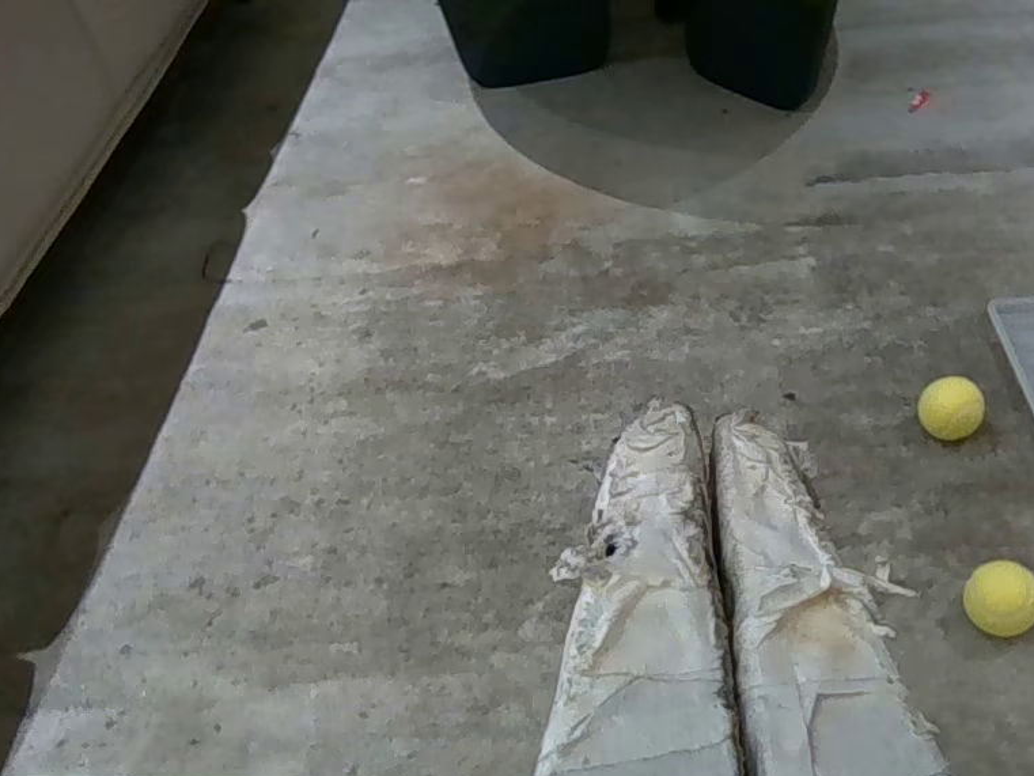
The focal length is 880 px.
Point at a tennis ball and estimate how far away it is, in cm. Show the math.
Location: (1002, 593)
Opposite edges: (986, 632), (1020, 564)
Span in the image = √((1020 − 986)² + (632 − 564)²) = 76 px
Actual span ≈ 6.6 cm
Distance from the camera = focal length × actual span ÷ span in the image = 880 × 6.6 ÷ 76 = 76.4 cm
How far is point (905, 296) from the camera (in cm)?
103.9
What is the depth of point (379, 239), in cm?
118.1
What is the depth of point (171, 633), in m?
0.840
